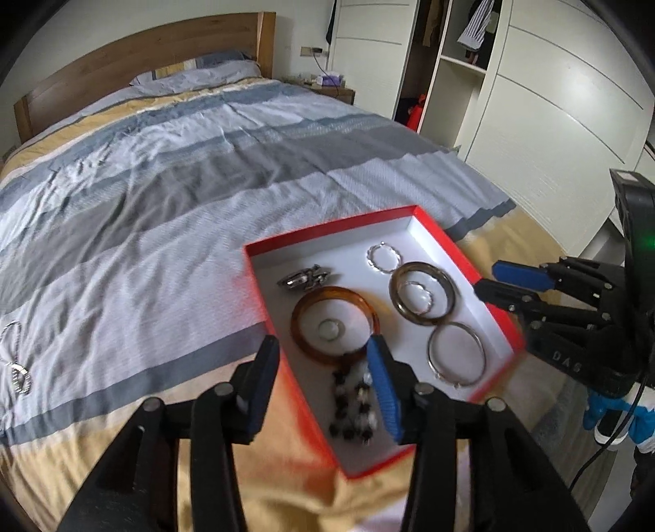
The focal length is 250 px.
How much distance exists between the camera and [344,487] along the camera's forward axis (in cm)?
13.3

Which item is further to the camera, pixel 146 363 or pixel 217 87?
pixel 217 87

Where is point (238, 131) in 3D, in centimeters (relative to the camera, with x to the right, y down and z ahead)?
(-18.6, -31.3, 46.1)

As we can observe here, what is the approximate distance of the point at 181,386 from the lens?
0.162 meters

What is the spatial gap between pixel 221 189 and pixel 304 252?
0.168 meters

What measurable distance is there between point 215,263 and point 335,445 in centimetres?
19.9

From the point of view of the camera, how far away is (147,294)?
8.13 inches

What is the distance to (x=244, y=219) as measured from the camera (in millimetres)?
278

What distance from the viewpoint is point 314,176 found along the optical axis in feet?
1.140

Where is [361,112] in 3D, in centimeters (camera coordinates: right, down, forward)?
(10.7, -47.0, 61.1)

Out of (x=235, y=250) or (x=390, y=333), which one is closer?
(x=390, y=333)

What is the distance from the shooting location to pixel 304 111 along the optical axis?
59.4 cm

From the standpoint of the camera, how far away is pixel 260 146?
1.344 ft

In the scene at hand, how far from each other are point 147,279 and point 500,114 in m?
1.311

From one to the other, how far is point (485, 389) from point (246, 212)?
0.307 meters

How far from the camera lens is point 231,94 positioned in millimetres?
767

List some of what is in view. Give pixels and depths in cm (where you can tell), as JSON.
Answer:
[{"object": "dark beaded bracelet", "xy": [354, 403]}, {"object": "amber bangle", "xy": [301, 336]}, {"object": "striped duvet", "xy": [164, 184], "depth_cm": 32.0}, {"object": "chunky silver link bracelet", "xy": [305, 278]}, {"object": "small silver ring", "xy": [328, 330]}, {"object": "red jewelry box", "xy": [444, 240], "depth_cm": 25.1}]

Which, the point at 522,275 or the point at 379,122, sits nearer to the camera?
the point at 522,275
